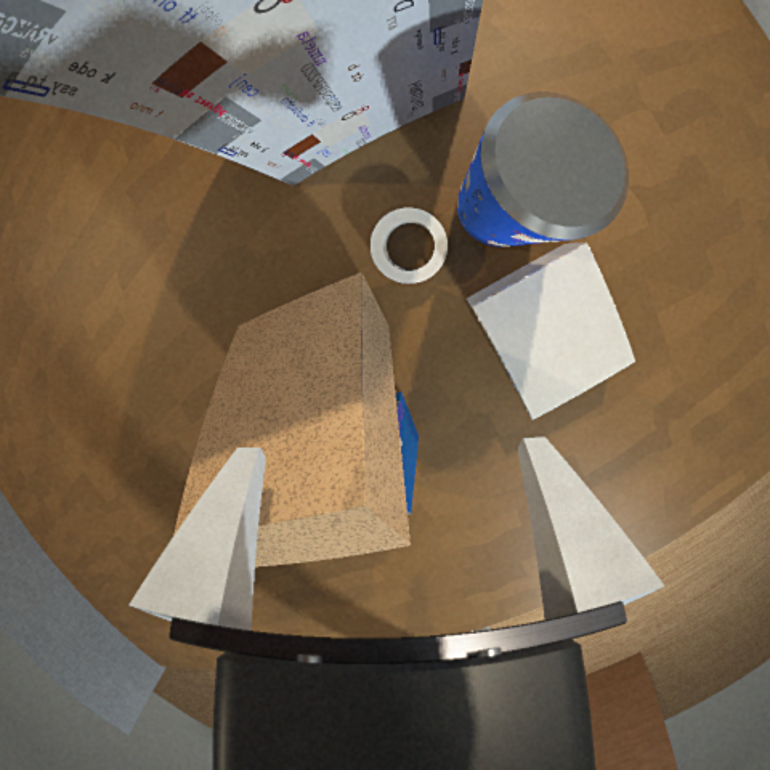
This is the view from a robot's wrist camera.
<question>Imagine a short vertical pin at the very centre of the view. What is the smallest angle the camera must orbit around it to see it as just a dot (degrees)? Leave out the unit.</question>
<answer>21</answer>
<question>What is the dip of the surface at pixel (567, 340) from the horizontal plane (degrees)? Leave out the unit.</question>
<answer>0</answer>
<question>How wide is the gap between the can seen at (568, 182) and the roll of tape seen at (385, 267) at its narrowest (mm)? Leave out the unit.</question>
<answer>13</answer>
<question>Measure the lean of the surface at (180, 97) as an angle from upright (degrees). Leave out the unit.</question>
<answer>0</answer>
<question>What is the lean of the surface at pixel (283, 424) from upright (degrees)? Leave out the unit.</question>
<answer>28</answer>
